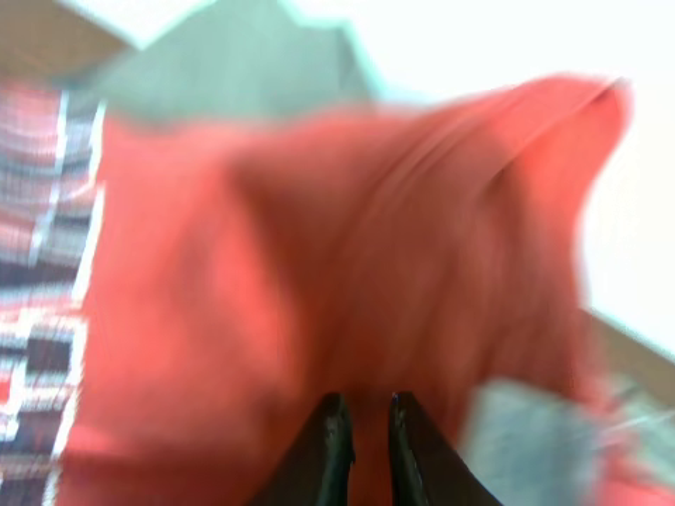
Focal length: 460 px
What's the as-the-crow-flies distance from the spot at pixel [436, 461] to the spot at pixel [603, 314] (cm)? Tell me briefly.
It comes to 27.2 cm.
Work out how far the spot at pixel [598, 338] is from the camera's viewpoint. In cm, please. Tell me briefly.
That's 27.5 cm.
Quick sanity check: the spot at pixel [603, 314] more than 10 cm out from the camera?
Yes
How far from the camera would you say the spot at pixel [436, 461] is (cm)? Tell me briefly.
I'd estimate 6.5 cm.
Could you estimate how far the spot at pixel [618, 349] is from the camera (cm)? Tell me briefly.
Depth: 27.4 cm.
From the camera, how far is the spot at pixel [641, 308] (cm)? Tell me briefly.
29.0 cm, roughly.
